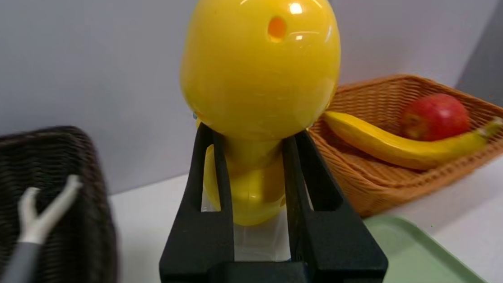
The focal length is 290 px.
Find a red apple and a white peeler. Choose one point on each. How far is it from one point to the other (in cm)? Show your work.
Red apple: at (435, 116), depth ≈ 38.3 cm
White peeler: at (37, 224), depth ≈ 23.5 cm
Gap in the image plane ≈ 44.1 cm
Depth gap = 38.3 − 23.5 = 14.8 cm
Straight-line distance = √(gap in the image plane² + depth gap²) = √(44.1² + 14.8²) = 46.5 cm
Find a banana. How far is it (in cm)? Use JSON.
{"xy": [391, 147], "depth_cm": 38.3}
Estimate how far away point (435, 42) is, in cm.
50.4
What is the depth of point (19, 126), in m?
0.263
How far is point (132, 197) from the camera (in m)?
0.351
